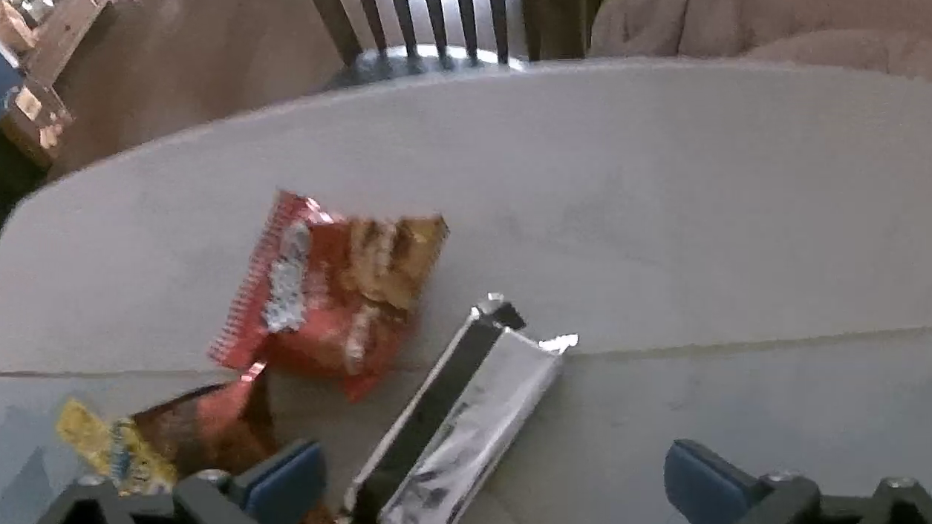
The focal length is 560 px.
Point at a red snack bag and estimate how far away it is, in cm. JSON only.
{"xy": [326, 297], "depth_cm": 25.0}
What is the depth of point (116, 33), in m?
1.982
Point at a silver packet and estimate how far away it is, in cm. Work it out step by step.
Pixel: (491, 375)
Edges: (411, 401), (498, 460)
Size in pixels = √((498 - 411)² + (460 - 401)²) = 105 px
True size ≈ 4.6 cm
Distance = focal length × true size / size in pixels = 560 × 4.6 / 105 = 24.5 cm
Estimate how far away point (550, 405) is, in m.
0.249
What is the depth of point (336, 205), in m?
0.311
